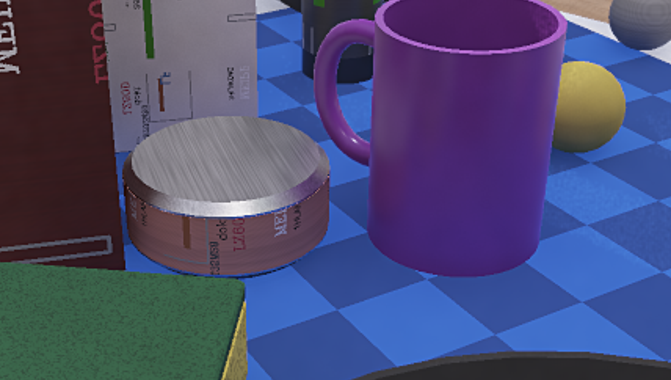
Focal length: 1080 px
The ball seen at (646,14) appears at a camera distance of 24 inches.
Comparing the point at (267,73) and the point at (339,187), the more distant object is the point at (267,73).
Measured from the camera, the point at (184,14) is 19 inches away.
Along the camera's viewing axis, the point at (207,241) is 16 inches out.
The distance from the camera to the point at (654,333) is 16 inches.
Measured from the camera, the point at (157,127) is 20 inches away.
